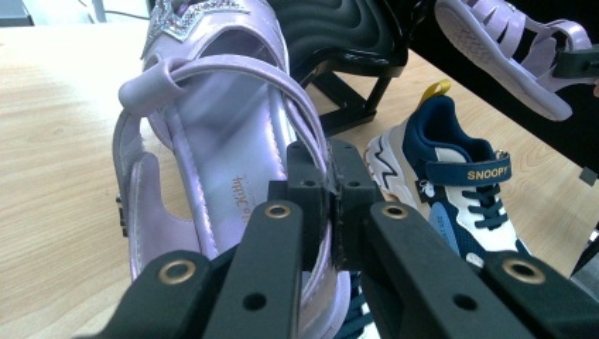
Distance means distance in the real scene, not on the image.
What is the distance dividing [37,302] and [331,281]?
0.701ft

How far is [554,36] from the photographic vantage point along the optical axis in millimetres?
291

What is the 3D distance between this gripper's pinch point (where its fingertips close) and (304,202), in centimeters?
2.6

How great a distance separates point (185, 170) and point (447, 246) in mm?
96

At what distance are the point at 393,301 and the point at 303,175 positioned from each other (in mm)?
42

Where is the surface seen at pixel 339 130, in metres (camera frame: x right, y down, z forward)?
(0.052, -0.050, 0.392)

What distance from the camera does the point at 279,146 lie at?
124mm

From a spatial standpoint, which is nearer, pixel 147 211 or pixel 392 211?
pixel 392 211

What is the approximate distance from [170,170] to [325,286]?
0.789 feet

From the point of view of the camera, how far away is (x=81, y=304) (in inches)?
8.03

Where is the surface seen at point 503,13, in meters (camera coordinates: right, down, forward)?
(0.184, -0.140, 0.273)

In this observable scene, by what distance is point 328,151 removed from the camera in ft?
0.356

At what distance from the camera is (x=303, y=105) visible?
10.1 centimetres

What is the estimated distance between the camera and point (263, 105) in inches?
4.92

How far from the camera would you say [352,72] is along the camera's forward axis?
0.314m

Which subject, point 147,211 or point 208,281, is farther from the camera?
point 147,211

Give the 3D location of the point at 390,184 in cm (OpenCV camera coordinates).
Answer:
(10.1, 1.6, 33.8)

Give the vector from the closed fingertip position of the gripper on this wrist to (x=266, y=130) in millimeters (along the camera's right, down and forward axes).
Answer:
(-18, -11, 17)

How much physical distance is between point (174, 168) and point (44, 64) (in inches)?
8.28

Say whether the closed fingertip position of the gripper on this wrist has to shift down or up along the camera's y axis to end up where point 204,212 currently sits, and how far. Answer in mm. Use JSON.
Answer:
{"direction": "down", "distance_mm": 21}

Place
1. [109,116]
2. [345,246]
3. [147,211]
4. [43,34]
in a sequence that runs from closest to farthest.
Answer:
[345,246], [147,211], [109,116], [43,34]

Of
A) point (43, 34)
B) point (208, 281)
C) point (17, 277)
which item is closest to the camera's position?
point (208, 281)

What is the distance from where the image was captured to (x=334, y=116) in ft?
1.306

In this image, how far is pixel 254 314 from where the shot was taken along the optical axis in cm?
5.0

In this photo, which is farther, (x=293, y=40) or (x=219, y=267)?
(x=293, y=40)

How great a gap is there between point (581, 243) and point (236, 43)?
473 millimetres

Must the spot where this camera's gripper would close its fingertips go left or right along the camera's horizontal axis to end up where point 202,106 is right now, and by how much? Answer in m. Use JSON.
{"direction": "left", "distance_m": 0.042}
